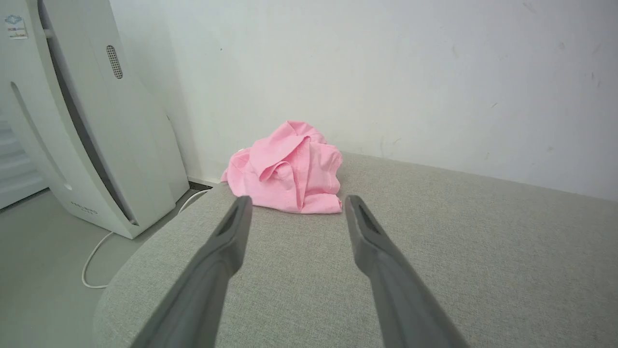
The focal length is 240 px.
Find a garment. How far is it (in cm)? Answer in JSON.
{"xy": [284, 169], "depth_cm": 34.2}
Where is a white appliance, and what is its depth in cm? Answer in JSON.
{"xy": [96, 145], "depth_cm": 64.5}
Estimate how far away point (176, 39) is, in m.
0.776
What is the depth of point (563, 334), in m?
0.202
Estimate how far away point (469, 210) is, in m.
0.351
